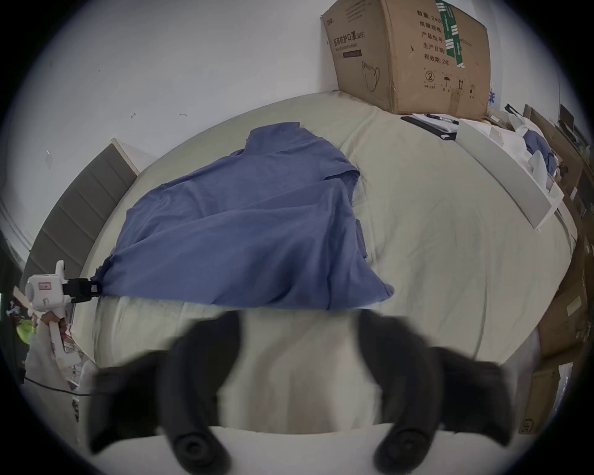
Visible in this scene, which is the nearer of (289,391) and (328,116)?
(289,391)

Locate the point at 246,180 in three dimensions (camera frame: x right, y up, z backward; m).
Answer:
(-0.090, 0.102, -0.296)

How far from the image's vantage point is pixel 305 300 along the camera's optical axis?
6.06 inches

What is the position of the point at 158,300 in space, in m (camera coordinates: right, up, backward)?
(-0.210, -0.095, -0.203)

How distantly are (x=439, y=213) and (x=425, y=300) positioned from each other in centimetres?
11.9

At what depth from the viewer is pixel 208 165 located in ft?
1.207

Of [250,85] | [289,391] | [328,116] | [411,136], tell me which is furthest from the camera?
[250,85]

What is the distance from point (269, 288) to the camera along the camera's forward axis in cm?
17.2

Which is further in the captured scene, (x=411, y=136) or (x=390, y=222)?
(x=411, y=136)

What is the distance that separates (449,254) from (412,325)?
0.091 metres

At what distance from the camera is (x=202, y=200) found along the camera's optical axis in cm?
28.5

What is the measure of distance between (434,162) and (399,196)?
137 millimetres

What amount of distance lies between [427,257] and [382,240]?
0.179 feet

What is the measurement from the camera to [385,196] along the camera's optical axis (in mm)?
212

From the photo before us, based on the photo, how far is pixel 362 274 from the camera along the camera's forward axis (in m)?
0.155

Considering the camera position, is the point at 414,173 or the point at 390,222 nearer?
the point at 390,222

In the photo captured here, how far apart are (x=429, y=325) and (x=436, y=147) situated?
352 mm

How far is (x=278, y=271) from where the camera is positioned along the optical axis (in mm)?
175

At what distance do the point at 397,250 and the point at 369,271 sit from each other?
0.141 feet

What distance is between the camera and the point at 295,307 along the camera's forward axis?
6.09 inches

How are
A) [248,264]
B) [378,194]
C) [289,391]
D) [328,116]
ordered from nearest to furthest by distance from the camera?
[289,391]
[248,264]
[378,194]
[328,116]

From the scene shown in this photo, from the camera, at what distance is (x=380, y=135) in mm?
315

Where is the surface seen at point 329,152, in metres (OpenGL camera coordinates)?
(0.058, 0.150, -0.284)
